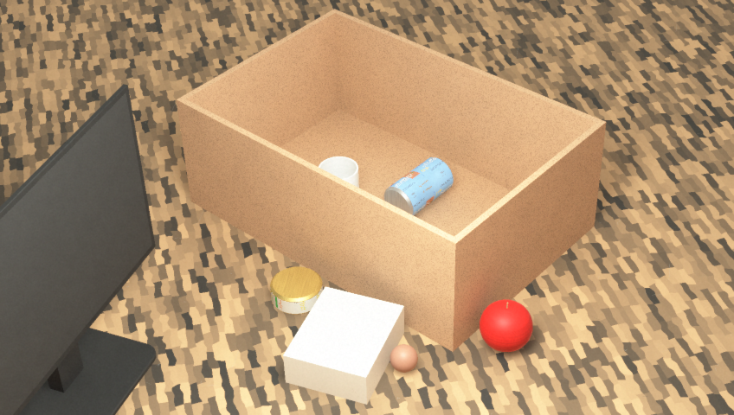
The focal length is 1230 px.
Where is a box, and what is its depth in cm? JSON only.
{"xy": [344, 345], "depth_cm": 185.0}
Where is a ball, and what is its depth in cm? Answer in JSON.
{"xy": [403, 358], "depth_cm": 185.7}
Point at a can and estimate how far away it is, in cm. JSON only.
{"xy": [295, 290], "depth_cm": 198.6}
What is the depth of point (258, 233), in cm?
213.0
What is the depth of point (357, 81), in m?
2.372
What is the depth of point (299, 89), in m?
2.326
